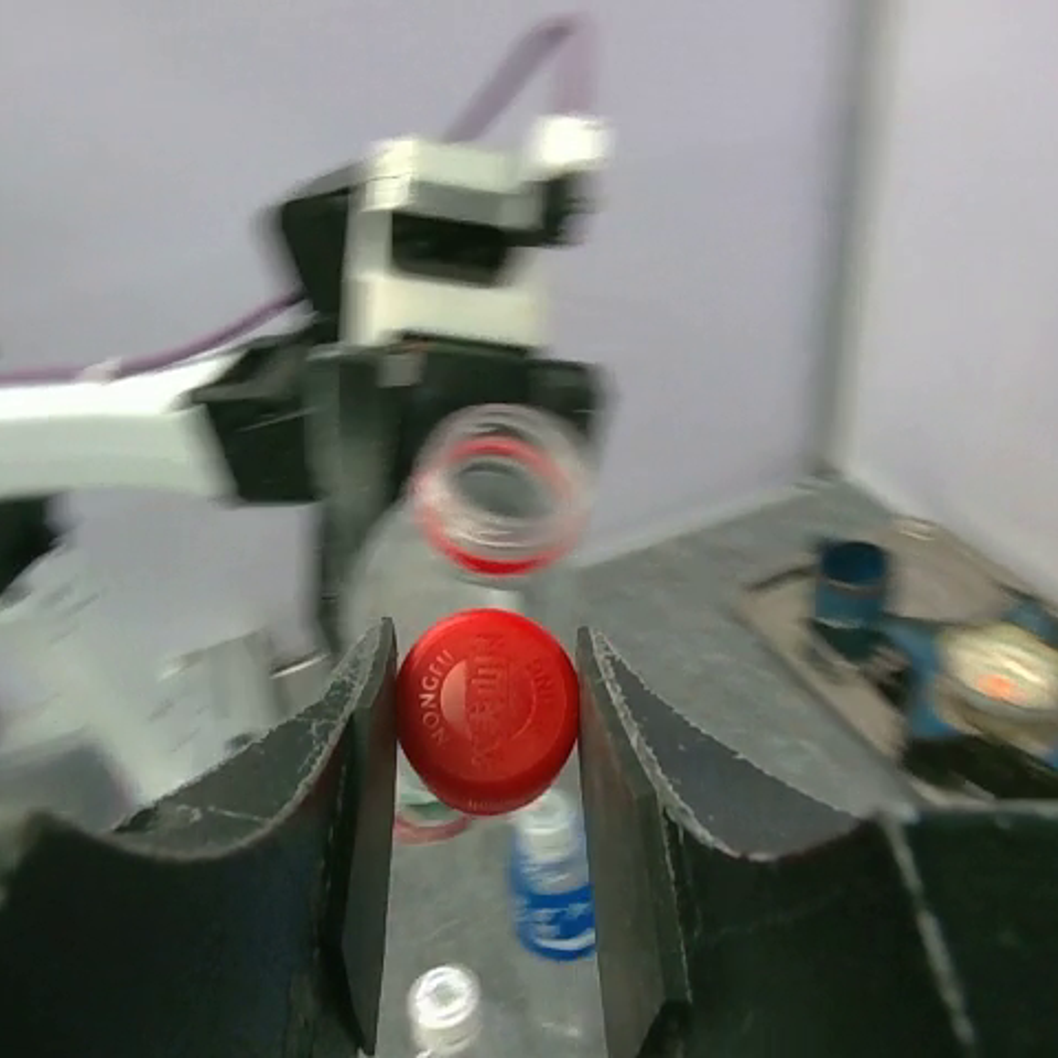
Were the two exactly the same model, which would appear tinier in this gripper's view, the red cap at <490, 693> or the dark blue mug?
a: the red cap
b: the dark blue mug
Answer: b
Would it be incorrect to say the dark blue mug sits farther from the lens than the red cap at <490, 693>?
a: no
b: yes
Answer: a
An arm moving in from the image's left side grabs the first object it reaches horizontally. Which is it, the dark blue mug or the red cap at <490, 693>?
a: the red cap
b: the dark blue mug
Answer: a
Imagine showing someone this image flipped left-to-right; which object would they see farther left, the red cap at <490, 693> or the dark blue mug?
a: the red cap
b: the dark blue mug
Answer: b
